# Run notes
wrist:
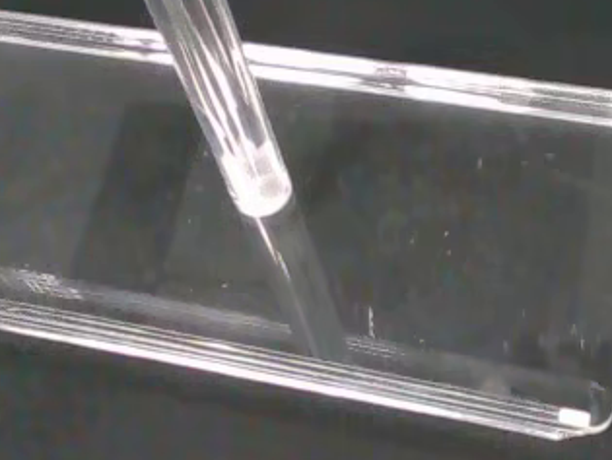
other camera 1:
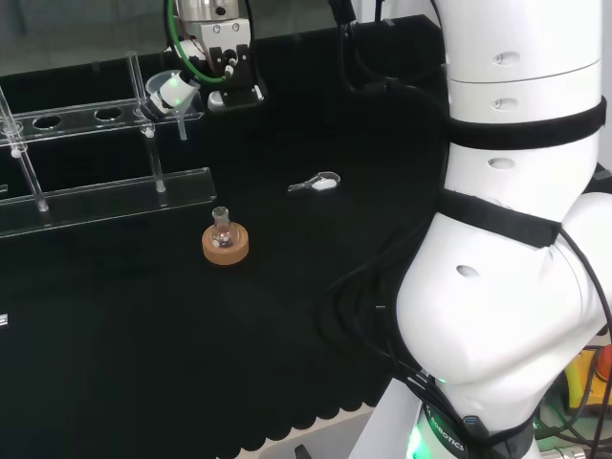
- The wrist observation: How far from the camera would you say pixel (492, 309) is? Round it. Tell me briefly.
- Pixel (492, 309) sits 11 in from the camera.
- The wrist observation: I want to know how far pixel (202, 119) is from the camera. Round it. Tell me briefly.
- Pixel (202, 119) appears at a camera distance of 11 in.
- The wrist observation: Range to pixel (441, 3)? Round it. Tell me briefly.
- Looking through the camera, pixel (441, 3) is about 14 in away.
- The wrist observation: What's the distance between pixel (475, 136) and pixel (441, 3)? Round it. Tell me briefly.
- The Euclidean distance from pixel (475, 136) to pixel (441, 3) measures 2 in.
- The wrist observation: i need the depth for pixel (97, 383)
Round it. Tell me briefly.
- The depth of pixel (97, 383) is 12 in.
